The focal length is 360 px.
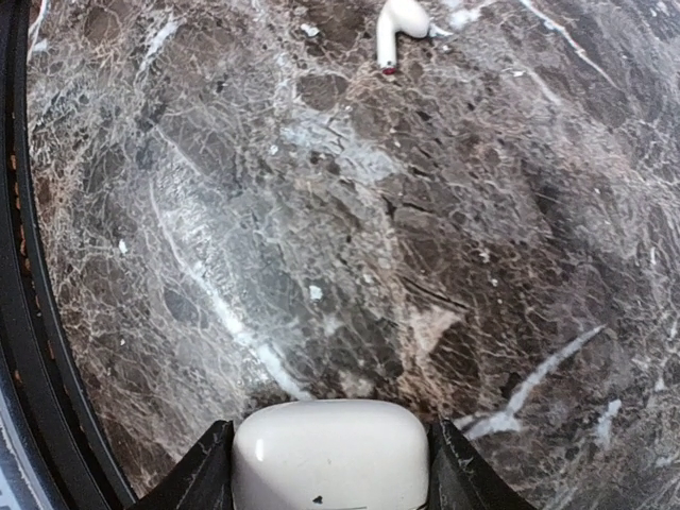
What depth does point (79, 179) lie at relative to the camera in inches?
4.75

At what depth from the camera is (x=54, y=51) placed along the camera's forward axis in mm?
132

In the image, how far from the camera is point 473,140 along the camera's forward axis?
0.109 metres

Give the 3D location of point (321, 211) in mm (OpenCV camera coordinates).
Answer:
(-3, -13, 111)

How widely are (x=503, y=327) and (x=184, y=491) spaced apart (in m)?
0.099

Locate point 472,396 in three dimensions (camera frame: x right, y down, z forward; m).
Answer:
(0.044, 0.043, 0.101)

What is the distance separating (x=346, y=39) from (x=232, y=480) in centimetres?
14.8

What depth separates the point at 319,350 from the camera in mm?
106

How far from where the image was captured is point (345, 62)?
0.115m

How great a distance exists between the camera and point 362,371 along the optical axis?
105mm

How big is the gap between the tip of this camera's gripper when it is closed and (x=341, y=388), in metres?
0.017

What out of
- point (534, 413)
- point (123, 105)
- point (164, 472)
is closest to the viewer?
point (164, 472)

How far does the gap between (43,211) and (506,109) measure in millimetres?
186

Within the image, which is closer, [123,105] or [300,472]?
[300,472]

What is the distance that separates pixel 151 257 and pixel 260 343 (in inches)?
1.89

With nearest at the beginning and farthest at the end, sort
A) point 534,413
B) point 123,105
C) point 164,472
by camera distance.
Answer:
point 164,472, point 534,413, point 123,105

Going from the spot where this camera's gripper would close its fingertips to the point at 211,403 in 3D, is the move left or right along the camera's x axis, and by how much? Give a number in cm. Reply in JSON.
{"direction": "left", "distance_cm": 3.9}

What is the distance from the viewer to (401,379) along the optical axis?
103 millimetres

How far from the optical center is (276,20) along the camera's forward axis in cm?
12.0

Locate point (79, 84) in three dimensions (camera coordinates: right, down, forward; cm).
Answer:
(-11.5, -7.9, 12.7)

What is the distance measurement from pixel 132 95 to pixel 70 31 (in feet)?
0.259

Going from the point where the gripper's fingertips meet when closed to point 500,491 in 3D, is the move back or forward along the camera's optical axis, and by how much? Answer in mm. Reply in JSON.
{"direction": "back", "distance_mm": 29}

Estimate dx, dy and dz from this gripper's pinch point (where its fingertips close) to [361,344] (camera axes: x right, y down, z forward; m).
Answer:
(0.009, -0.026, 0.012)

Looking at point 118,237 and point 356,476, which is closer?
point 356,476

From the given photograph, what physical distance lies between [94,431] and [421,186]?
15.0 cm

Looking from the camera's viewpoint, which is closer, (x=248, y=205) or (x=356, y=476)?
(x=356, y=476)

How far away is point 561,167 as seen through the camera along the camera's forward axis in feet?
0.345
